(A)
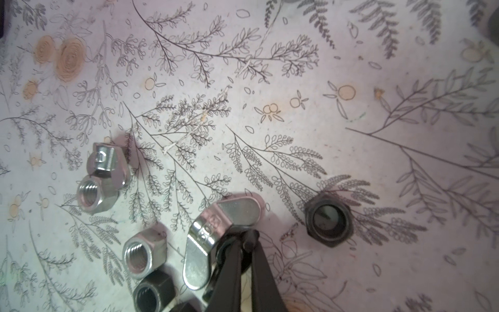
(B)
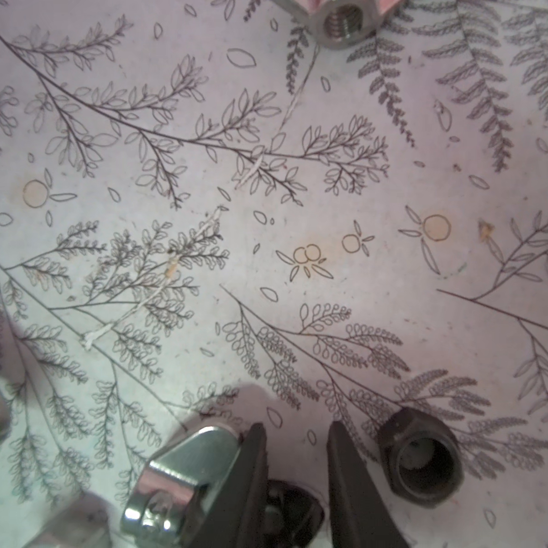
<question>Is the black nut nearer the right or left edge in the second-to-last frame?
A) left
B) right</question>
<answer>B) right</answer>
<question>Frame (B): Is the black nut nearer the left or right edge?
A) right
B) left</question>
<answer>A) right</answer>
